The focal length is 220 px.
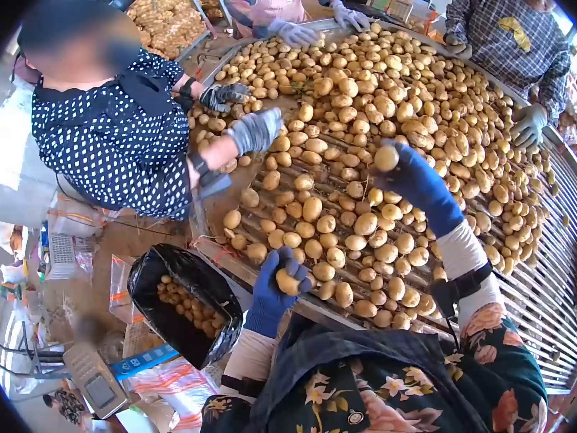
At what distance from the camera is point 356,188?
452 mm

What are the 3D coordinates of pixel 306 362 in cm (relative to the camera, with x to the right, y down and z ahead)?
(2.0, 17.9, 22.9)

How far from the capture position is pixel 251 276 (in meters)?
0.44

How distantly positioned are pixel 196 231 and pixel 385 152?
1.412 feet

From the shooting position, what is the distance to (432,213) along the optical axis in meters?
0.30

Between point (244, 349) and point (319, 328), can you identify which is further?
point (319, 328)

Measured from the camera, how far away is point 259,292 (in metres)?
0.37

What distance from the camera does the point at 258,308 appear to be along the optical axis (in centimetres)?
36.9

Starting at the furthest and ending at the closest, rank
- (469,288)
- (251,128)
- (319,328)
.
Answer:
(319,328) → (251,128) → (469,288)

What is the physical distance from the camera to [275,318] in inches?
14.81

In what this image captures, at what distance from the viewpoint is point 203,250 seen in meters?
0.48

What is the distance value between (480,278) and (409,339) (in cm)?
15.2

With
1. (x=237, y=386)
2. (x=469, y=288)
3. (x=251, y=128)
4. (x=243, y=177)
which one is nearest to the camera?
(x=469, y=288)

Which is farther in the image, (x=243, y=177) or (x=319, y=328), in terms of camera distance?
(x=243, y=177)

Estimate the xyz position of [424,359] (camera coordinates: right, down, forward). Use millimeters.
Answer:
(154, 163, 178)

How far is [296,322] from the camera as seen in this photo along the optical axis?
0.53 metres

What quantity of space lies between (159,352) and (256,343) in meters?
0.65

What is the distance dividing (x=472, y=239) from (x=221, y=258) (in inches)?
18.93

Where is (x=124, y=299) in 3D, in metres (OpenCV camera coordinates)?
(-0.858, 0.423, 0.858)

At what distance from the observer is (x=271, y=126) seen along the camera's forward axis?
42.0 centimetres

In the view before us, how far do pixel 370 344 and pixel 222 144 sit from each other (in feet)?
1.37

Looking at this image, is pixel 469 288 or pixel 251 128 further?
pixel 251 128

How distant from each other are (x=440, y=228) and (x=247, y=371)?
1.309 ft
